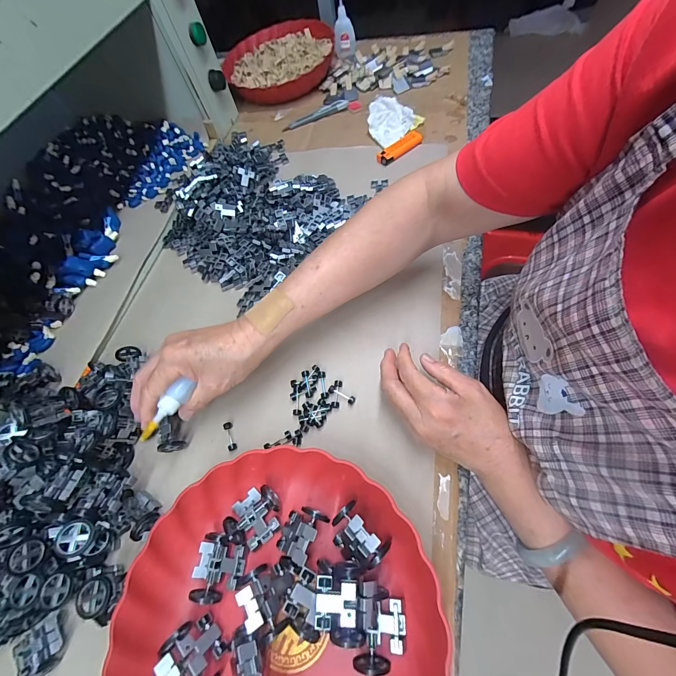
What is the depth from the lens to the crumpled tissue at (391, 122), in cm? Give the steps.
Opposite edges: (384, 96), (384, 148)
True span parallel to the image plane ≈ 9.1 cm
Apparent span = 148 - 96 = 52 px
Focal length ≈ 320 px
Distance = focal length · true span / apparent span = 320 · 9.1 / 52 = 56.0 cm
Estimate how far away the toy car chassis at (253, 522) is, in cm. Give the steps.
Opposite edges: (254, 487), (254, 551)
True span parallel to the image plane ≈ 6.0 cm
Apparent span = 551 - 487 = 64 px
Distance = focal length · true span / apparent span = 320 · 6.0 / 64 = 30.0 cm
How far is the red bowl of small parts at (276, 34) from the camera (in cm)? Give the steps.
Opposite edges: (225, 79), (333, 33)
True span parallel to the image plane ≈ 25.1 cm
Apparent span = √((333 - 225)² + (79 - 33)²) = 117 px
Distance = focal length · true span / apparent span = 320 · 25.1 / 117 = 68.6 cm
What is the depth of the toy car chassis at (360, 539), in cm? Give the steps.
Opposite edges: (335, 516), (379, 563)
True span parallel to the image plane ≈ 5.4 cm
Apparent span = √((379 - 335)² + (563 - 516)²) = 64 px
Distance = focal length · true span / apparent span = 320 · 5.4 / 64 = 27.0 cm
